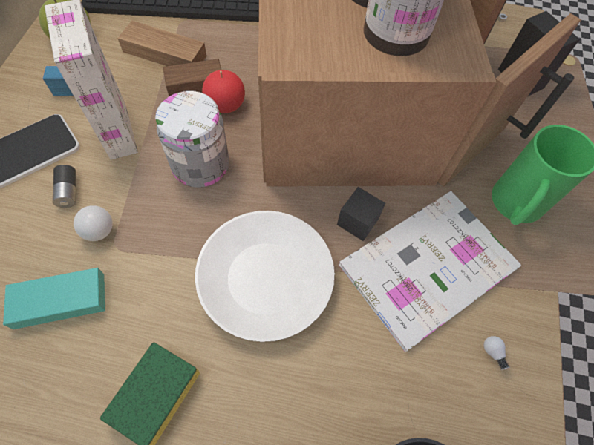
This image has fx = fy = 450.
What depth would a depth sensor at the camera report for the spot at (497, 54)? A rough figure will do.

Approximately 73 centimetres.

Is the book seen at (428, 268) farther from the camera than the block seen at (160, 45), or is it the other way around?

I think the block.

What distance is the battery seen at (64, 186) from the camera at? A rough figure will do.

Roughly 56 centimetres.

